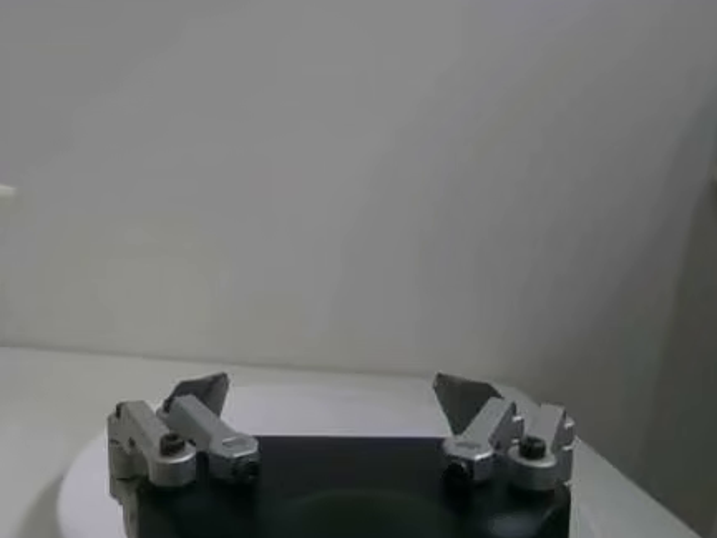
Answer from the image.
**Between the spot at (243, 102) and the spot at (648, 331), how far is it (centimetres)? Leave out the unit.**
56.3

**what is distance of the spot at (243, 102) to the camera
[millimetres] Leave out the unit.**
598

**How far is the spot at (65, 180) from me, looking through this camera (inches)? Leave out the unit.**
23.1

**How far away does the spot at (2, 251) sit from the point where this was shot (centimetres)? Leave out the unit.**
58.8

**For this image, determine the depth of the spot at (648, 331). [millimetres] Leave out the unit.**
705

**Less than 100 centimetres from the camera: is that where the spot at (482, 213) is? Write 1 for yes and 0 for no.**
1

